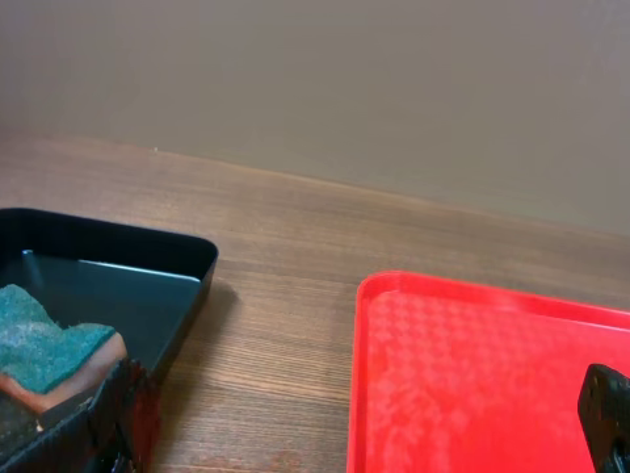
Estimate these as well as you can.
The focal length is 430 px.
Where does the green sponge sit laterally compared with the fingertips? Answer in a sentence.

I need to move sideways to line up with the green sponge, and the move is 210 mm to the left.

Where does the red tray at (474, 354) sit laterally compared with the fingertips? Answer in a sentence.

I need to move sideways to line up with the red tray, and the move is 90 mm to the right.

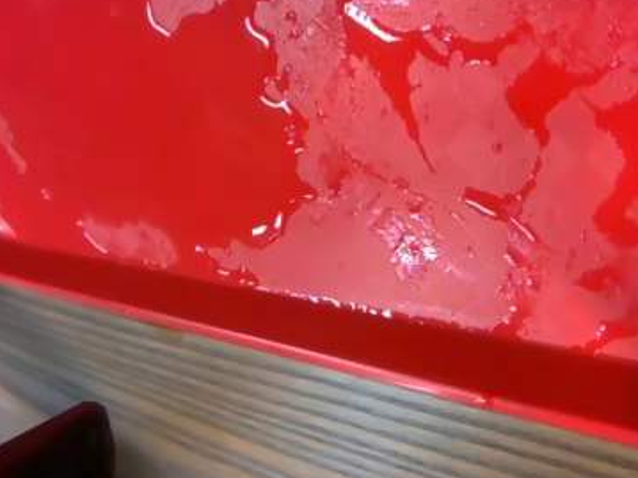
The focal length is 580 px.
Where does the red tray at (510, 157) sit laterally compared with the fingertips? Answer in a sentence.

I need to move sideways to line up with the red tray, and the move is 31 mm to the right.

